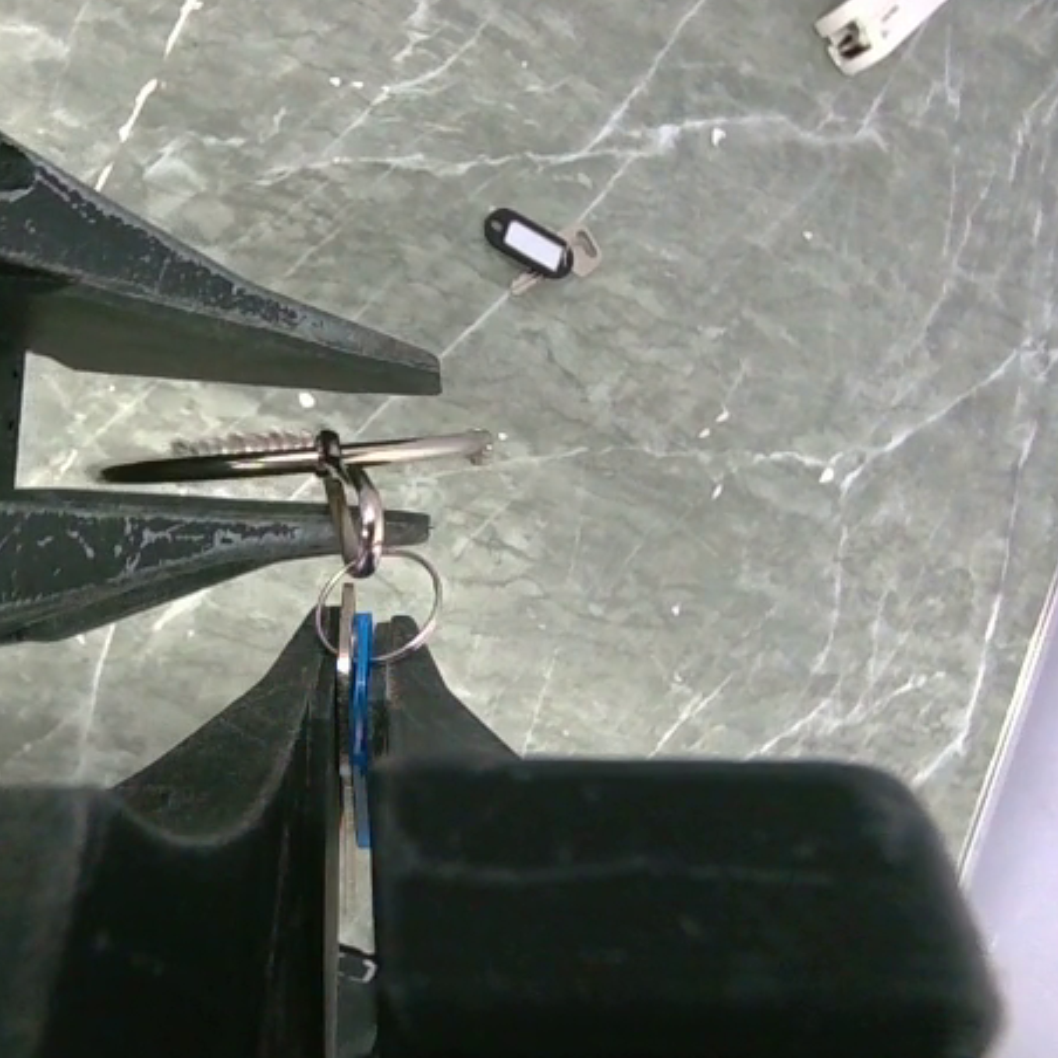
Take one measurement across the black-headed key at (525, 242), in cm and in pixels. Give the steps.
Actual span ≈ 5.1 cm
Opposite edges: (485, 219), (574, 271)
Span in pixels = √((574 − 485)² + (271 − 219)²) = 103 px
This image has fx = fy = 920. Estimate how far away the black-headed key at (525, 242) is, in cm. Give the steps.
Distance from the camera = focal length × actual span / span in pixels = 920 × 5.1 / 103 = 45.6 cm
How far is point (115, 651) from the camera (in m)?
0.39
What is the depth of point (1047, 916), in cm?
55.7
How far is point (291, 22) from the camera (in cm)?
40.8
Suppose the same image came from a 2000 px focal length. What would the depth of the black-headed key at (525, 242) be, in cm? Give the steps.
Distance from the camera = focal length × actual span / span in pixels = 2000 × 5.1 / 103 = 99.0 cm
